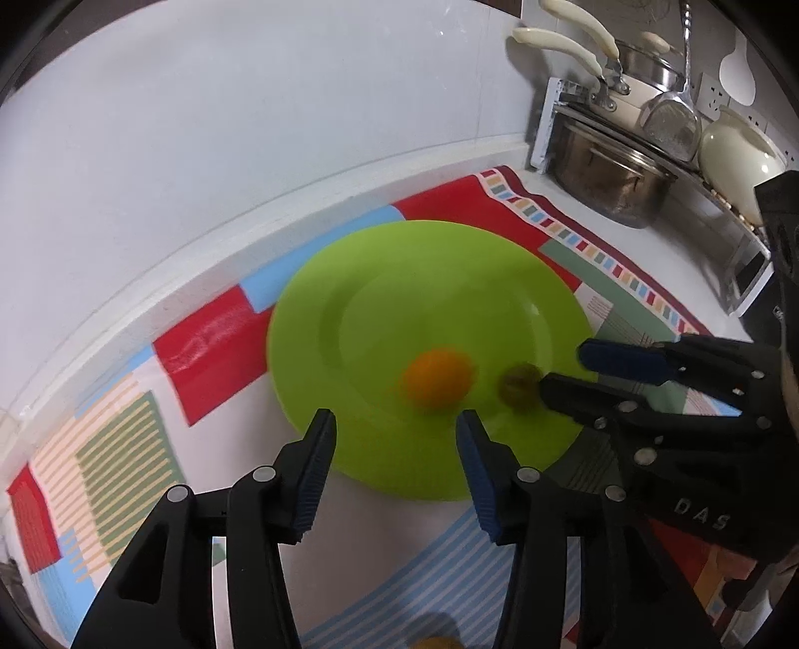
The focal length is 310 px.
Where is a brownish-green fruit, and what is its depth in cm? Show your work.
Pixel: (519, 386)
Opposite edges: (516, 411), (521, 364)
Span in pixels = √((521 - 516)² + (411 - 364)²) = 47 px
Physical span ≈ 2.8 cm
Depth = focal length · physical span / span in pixels = 310 · 2.8 / 47 = 18.5 cm
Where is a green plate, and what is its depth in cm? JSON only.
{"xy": [399, 279], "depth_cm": 22.3}
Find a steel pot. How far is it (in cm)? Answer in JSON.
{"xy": [614, 174], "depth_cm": 27.4}
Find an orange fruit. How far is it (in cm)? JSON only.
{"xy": [438, 382], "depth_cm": 15.8}
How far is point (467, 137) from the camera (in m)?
0.285
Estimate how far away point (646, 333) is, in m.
0.210
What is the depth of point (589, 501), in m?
0.064
